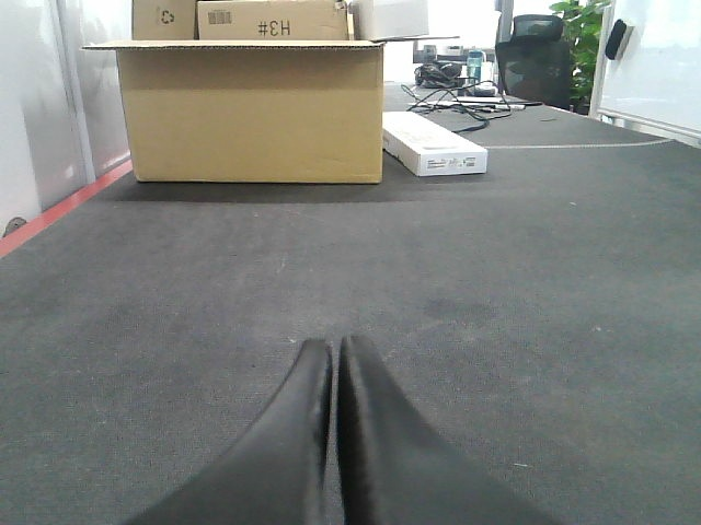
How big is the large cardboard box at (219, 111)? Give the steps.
Real size ≈ 43.9 cm
Endpoints: (125, 111), (381, 111)
Apparent size = 381 - 125 = 256 px
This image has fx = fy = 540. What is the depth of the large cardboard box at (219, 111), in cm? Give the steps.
Depth = focal length * real size / apparent size = 540 * 43.9 / 256 = 92.6 cm
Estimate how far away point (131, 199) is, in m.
0.895
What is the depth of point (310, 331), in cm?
48.8
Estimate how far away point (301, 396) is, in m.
0.089
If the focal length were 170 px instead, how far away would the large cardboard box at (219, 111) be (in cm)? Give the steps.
Depth = focal length * real size / apparent size = 170 * 43.9 / 256 = 29.2 cm
